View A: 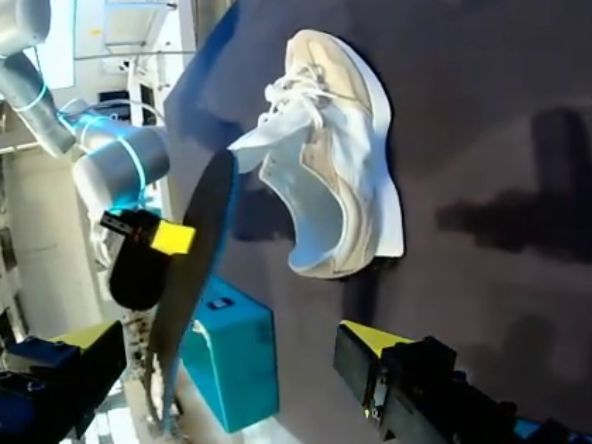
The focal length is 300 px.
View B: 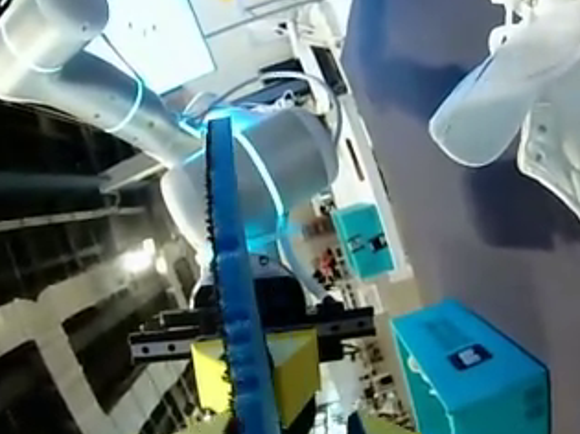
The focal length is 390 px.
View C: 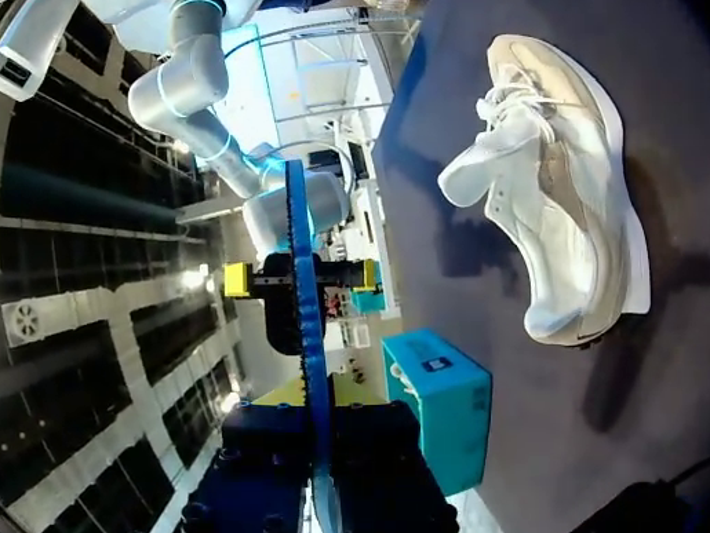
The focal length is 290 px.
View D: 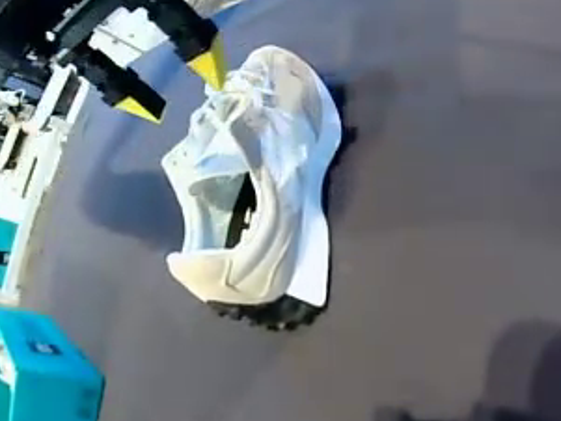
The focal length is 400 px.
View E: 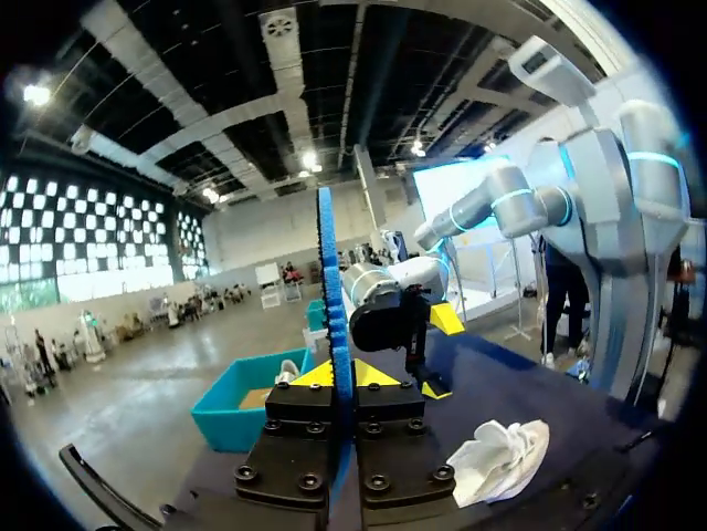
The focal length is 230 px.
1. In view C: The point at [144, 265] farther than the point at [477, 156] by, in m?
4.60 metres
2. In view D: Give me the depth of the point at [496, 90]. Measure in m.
0.28 metres
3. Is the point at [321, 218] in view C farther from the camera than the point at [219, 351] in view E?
no
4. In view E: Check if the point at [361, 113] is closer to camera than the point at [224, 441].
no
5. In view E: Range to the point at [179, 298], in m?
6.25 metres
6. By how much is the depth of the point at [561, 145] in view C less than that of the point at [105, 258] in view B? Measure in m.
5.97 metres
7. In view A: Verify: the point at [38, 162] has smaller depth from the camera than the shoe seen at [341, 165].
no
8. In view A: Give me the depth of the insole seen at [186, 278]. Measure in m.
0.22 metres
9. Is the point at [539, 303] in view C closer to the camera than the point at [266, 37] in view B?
yes
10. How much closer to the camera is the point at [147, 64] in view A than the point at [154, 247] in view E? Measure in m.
2.43 metres
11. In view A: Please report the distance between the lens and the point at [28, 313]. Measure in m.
4.86 metres
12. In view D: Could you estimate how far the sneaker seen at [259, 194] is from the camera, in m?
0.29 metres
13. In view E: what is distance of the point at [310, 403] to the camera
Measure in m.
0.07 metres
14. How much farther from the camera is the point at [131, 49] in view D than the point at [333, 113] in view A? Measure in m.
2.64 metres
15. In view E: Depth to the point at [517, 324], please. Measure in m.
2.16 metres
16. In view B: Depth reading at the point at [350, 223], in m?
1.60 metres
